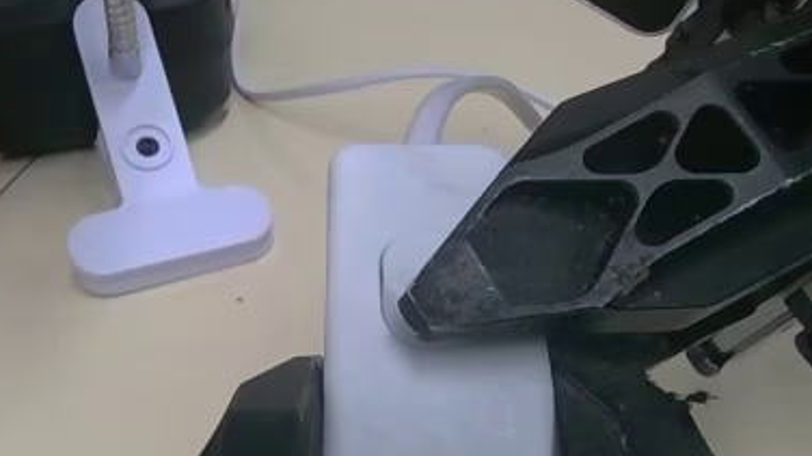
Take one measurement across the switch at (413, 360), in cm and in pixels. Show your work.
True span ≈ 2.2 cm
Edges: (327, 360), (547, 360)
Span in the image = 547 − 327 = 220 px
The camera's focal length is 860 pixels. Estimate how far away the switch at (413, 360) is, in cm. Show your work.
Depth = focal length × true span ÷ span in the image = 860 × 2.2 ÷ 220 = 8.6 cm
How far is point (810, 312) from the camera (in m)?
0.12
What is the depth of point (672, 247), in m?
0.09
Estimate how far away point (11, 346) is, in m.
0.28
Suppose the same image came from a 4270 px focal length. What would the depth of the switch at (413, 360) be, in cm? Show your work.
Depth = focal length × true span ÷ span in the image = 4270 × 2.2 ÷ 220 = 42.7 cm
